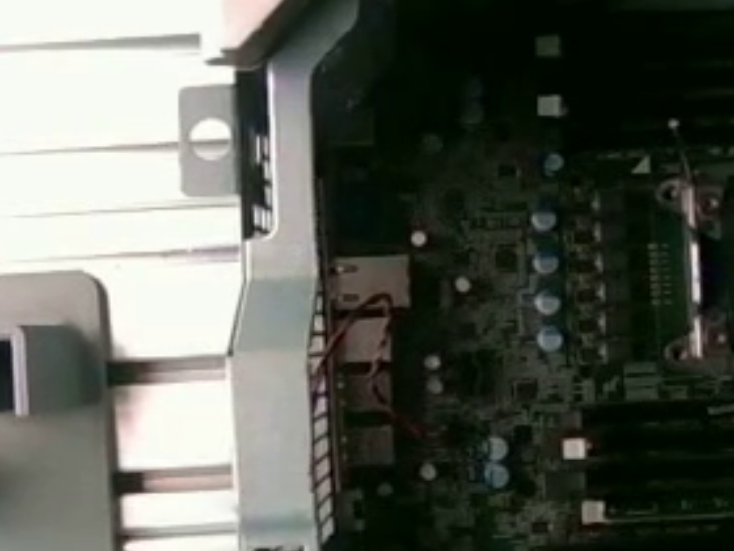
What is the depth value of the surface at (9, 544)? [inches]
Looks like 15.3 in.
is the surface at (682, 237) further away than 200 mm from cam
Yes
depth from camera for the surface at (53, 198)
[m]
It's 0.399 m away.
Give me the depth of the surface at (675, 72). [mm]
353 mm or so.
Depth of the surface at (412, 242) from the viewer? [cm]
I'd estimate 36.1 cm.
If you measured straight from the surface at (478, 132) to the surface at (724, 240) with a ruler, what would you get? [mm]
Close to 93 mm.
